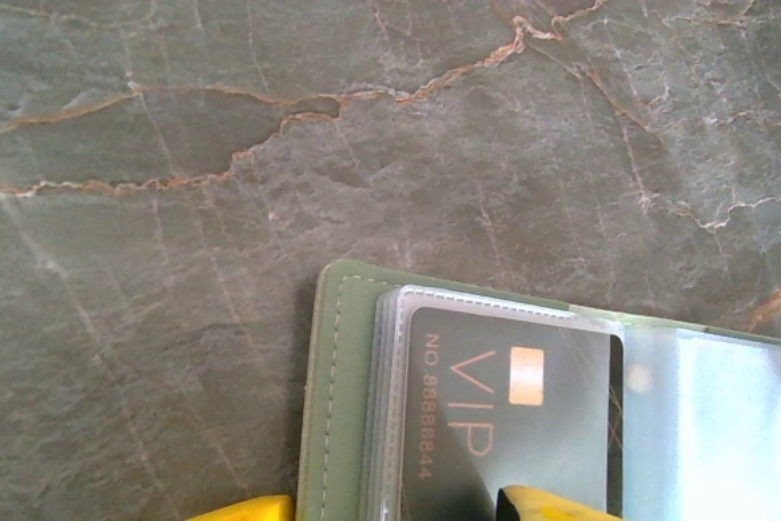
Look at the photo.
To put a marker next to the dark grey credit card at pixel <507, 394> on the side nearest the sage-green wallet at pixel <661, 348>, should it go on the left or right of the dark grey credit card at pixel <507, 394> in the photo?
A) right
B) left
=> A)
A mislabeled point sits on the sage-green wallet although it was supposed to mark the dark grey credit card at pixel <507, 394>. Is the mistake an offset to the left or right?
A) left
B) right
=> B)
